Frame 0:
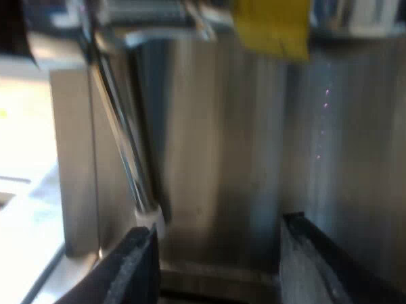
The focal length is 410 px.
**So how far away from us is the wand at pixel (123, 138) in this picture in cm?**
roughly 18.3 cm

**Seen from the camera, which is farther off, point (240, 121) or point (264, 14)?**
point (240, 121)

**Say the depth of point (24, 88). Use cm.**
roughly 57.7 cm

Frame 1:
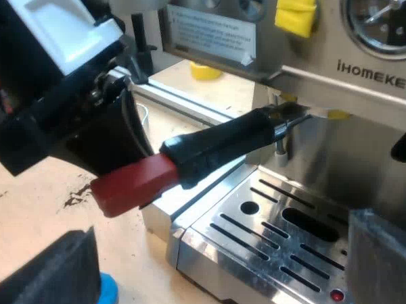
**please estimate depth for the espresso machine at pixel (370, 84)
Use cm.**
roughly 20.4 cm

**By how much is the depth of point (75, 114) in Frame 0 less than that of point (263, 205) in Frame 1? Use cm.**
20.8 cm

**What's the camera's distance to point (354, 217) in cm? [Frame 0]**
roughly 18.6 cm

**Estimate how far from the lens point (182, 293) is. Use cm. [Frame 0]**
roughly 19.9 cm

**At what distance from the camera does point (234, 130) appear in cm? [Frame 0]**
roughly 17.9 cm

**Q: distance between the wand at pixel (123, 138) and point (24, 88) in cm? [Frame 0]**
roughly 45.2 cm

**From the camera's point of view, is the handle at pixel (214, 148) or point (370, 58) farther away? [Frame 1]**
the handle at pixel (214, 148)

